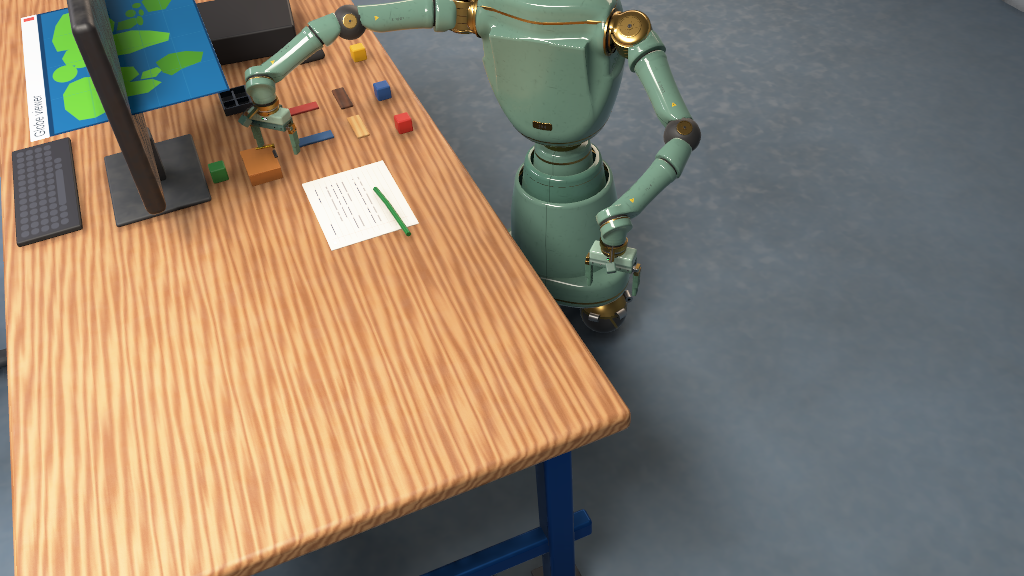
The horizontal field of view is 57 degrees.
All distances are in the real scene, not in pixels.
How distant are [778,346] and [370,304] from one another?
58.66 inches

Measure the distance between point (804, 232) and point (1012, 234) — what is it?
73.9 centimetres

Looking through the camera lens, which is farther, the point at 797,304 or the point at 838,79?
the point at 838,79

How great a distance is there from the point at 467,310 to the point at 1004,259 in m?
2.167

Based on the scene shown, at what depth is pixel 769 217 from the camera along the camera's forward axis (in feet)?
11.820

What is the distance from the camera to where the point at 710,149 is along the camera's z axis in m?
3.946

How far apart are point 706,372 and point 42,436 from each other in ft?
6.346

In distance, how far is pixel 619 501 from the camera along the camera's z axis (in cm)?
272.3

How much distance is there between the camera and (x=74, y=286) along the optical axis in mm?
2400

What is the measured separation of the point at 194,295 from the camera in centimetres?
234.7

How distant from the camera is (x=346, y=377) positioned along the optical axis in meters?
2.115

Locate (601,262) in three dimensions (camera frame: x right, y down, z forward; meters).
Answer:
(0.224, -0.064, 2.366)

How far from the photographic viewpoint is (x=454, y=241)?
95.91 inches

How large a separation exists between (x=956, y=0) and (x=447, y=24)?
3.322 meters

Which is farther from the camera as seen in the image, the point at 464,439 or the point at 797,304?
the point at 797,304

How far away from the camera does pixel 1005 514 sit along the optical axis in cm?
261.5

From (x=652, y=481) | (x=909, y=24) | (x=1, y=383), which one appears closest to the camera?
(x=652, y=481)

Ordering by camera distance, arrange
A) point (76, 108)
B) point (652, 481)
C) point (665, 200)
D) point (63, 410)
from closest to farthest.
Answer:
point (63, 410) < point (76, 108) < point (652, 481) < point (665, 200)

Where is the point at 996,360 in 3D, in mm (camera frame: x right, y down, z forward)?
(1550, 232, 3018)

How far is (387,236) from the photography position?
2.468 meters

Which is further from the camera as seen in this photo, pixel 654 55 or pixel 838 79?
pixel 838 79

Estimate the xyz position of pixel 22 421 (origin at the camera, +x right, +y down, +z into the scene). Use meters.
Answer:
(-1.079, 0.294, 2.080)

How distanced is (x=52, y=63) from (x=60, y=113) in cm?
26.6
